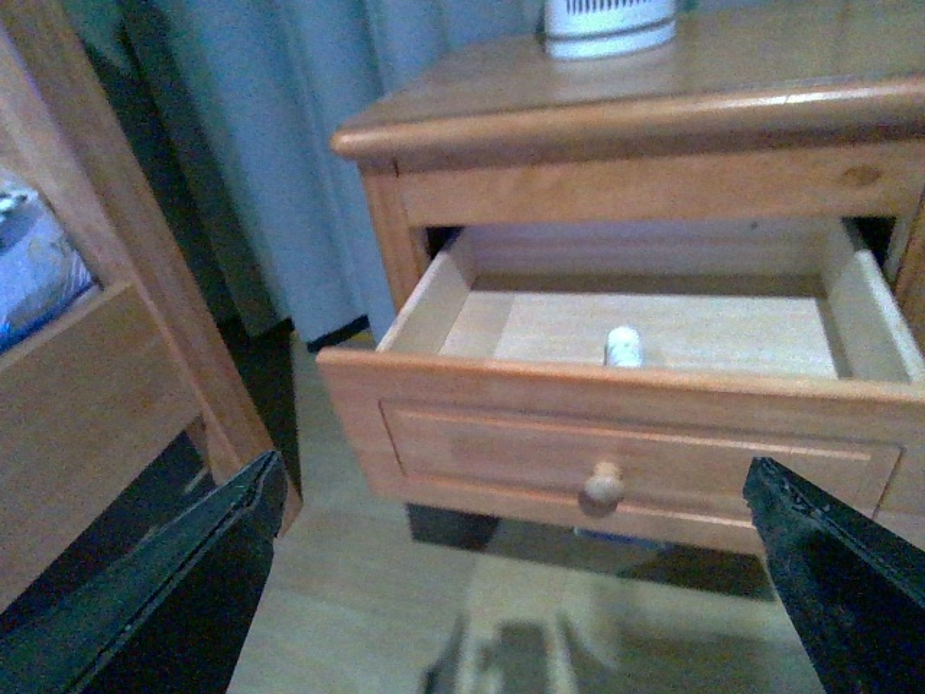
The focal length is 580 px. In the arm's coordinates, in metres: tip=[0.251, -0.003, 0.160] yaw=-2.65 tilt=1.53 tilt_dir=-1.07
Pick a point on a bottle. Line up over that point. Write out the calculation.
Bottle: pixel (622, 347)
Going straight down, the gripper lands: below the image
Error right in the image: about 0.087 m
Error up in the image: about 0.285 m
Image right, in the arm's axes = (cos(yaw), sin(yaw)) = (cos(-2.65), sin(-2.65)) = (-0.882, -0.472)
Image up, in the arm's axes = (-sin(yaw), cos(yaw)) = (0.472, -0.882)
Move = error right * image right + error up * image up = 0.087 * (-0.882, -0.472) + 0.285 * (0.472, -0.882) = (0.058, -0.292) m
Target = tip + move = (0.251, -0.003) + (0.058, -0.292) = (0.309, -0.295) m
Distance to move = sqrt(0.058^2 + (-0.292)^2) = 0.298 m
Lined up before moving (within 0.02 m)? 0.298 >= 0.02, so no
